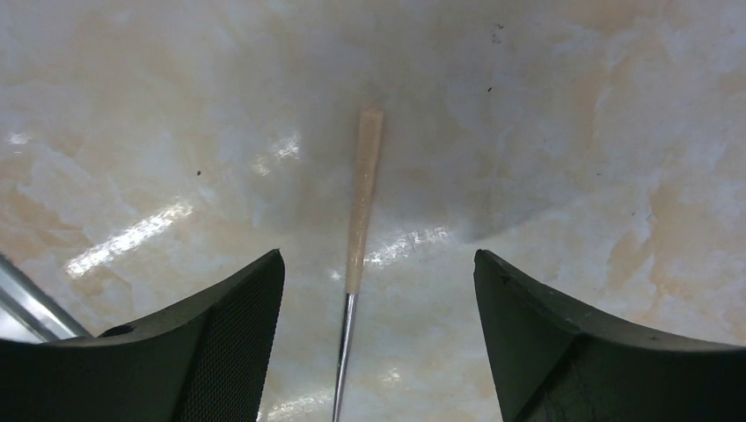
**If the end effector travels 2 centimetres straight along where it's pointed, does it stop short of the thin metal utensil at pixel 371,116? True or false?**
true

**Is the thin metal utensil at pixel 371,116 left or right of the gripper, and by how much in centimeters? Count right as positive.**
-0.3

